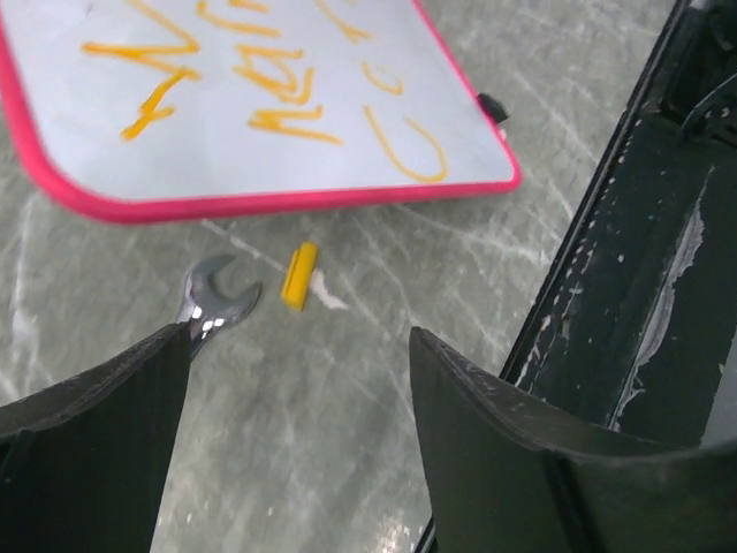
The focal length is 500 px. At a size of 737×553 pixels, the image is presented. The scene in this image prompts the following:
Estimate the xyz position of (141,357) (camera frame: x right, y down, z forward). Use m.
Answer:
(-0.051, 0.018, 0.108)

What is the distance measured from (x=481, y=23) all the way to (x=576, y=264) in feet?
0.67

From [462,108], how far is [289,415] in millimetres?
215

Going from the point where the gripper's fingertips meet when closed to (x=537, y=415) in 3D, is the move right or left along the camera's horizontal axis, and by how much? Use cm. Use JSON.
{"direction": "right", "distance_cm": 5.0}

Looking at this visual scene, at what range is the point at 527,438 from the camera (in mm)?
75

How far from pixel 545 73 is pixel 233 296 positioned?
0.29 m

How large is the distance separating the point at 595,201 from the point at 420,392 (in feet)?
0.96

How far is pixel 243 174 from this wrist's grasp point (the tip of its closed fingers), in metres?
0.07

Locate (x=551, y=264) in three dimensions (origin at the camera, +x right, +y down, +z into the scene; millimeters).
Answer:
(122, -8, 349)

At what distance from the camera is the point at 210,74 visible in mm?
196

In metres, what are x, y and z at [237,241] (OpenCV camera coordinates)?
(-0.084, -0.022, 0.313)

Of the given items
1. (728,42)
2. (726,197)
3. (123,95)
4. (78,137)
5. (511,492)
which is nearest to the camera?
(511,492)

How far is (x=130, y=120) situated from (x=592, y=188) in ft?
1.05

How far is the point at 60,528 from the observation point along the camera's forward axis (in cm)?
7.1

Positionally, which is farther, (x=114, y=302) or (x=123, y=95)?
(x=114, y=302)

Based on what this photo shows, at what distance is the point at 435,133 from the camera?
282mm

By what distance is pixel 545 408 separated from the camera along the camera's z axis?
94 millimetres

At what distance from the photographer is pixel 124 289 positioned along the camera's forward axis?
0.953 feet

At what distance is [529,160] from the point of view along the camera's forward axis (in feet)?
1.21

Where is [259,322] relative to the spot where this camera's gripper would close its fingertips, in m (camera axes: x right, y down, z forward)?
(-0.046, 0.010, 0.153)

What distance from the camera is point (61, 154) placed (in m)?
0.14

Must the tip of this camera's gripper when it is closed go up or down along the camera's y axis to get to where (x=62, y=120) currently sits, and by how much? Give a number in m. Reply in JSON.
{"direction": "up", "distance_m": 0.066}

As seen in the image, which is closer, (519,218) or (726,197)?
(519,218)

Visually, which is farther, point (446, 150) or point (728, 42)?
point (728, 42)

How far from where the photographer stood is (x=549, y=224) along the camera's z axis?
14.07 inches

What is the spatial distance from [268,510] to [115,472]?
0.667ft

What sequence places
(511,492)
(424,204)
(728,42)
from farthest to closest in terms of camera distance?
(728,42) → (424,204) → (511,492)
